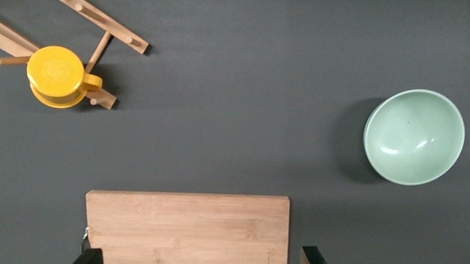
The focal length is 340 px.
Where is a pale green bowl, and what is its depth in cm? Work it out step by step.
Position in the image: (415, 131)
Opposite edges: (394, 96), (435, 178)
Span in the image = √((435 − 394)² + (178 − 96)²) = 92 px
Physical span ≈ 13.0 cm
Depth = focal length × physical span / span in the image = 340 × 13.0 / 92 = 48.0 cm
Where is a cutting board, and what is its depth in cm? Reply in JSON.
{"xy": [194, 260], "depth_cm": 56.1}
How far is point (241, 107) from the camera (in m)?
0.528
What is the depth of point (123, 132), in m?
0.546
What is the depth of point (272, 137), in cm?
53.2
